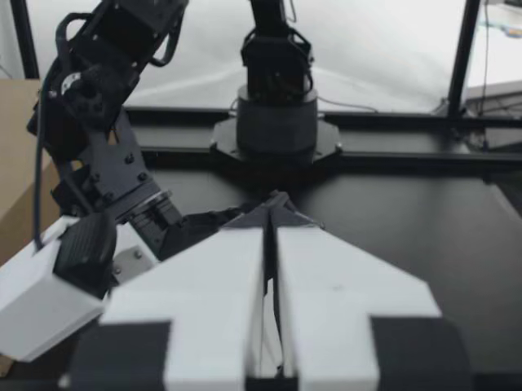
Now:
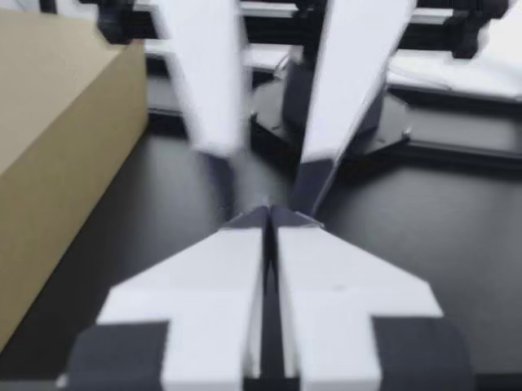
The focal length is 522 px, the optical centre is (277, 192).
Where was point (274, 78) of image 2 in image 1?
[229, 116]
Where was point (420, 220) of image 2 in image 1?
[353, 209]
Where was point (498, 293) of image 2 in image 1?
[414, 253]
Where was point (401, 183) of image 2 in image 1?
[337, 185]
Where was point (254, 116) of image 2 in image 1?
[215, 144]
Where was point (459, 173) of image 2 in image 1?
[384, 173]
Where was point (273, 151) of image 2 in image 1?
[232, 171]
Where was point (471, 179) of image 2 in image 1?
[393, 177]
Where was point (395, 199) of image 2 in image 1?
[333, 196]
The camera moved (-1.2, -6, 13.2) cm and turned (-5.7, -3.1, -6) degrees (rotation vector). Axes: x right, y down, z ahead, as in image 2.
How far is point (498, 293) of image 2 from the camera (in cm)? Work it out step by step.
Same point in image 1: (414, 253)
Lens distortion: small
Corrected for the turn = (414, 253) rotated by (5.7, 3.1, 6) degrees = (439, 217)
Disparity in y = 217 - 293 = -76 px
Pixels from centre = 217 - 192 = 25 px
Depth = (focal length * move down - pixels from centre * move ahead) / disparity = (522 * (-6) - 25 * 13.2) / (-76) = (-3132 - 330) / (-76) = -3462 / (-76) = 45.6 cm
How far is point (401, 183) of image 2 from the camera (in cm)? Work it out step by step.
Same point in image 1: (337, 185)
Lens distortion: small
Corrected for the turn = (337, 185) rotated by (5.7, 3.1, 6) degrees = (369, 141)
Disparity in y = 141 - 183 = -42 px
Pixels from centre = 141 - 192 = -51 px
Depth = (focal length * move down - pixels from centre * move ahead) / disparity = (522 * (-6) - (-51) * 13.2) / (-42) = (-3132 - (-673.2)) / (-42) = -2458.8 / (-42) = 58.5 cm
